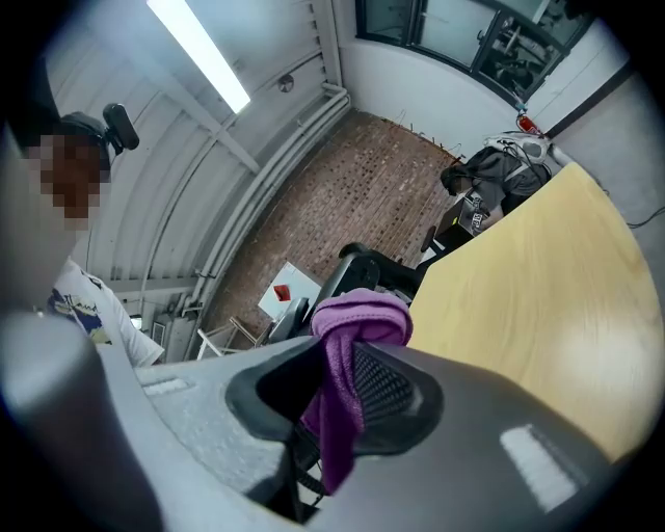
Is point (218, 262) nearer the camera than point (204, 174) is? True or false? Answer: False.
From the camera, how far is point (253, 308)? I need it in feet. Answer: The depth is 6.7 feet.
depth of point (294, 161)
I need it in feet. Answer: That's 6.4 feet.
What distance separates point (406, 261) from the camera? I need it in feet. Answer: Its depth is about 6.0 feet.
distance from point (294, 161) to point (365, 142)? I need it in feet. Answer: ~3.5 feet
